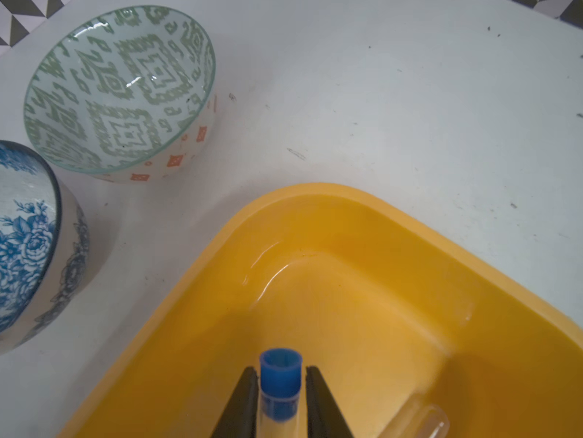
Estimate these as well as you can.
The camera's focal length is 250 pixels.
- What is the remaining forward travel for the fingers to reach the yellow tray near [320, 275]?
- around 5.9 cm
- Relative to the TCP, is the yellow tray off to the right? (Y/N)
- Y
